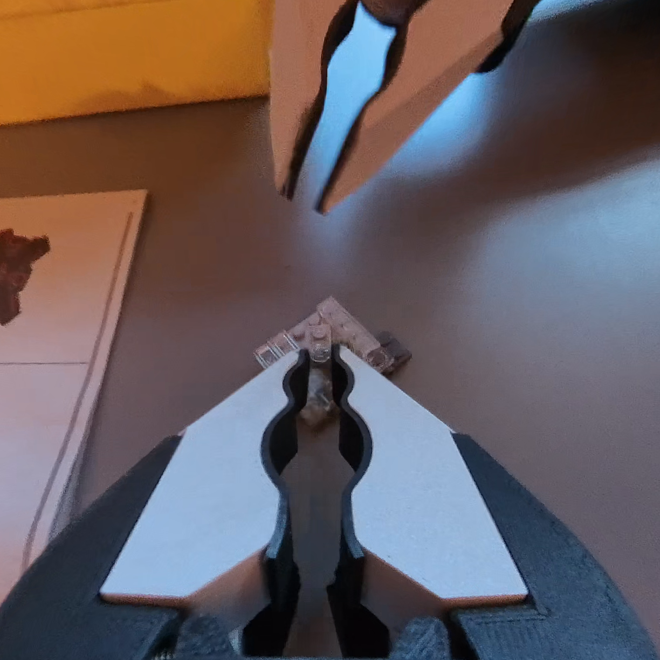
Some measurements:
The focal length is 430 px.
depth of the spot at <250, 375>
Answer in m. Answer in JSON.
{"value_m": 0.176}
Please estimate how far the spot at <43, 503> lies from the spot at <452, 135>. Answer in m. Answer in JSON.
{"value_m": 0.247}
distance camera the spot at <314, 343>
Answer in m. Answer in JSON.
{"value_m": 0.171}
